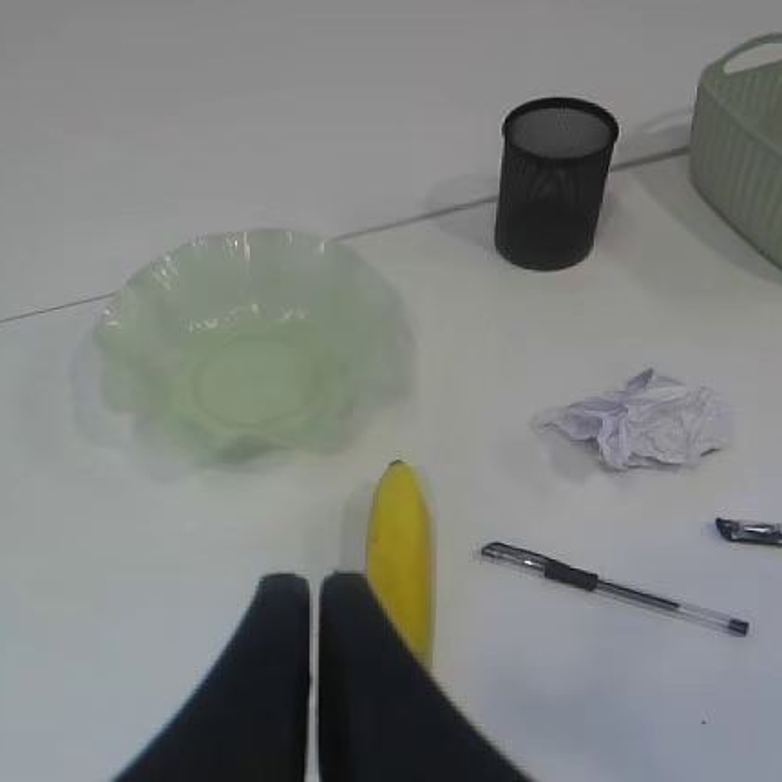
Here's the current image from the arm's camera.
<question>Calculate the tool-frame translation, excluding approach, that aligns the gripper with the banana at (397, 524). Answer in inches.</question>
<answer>Right 2 in, then down 7 in</answer>
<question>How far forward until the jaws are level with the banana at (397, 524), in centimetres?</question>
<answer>37 cm</answer>
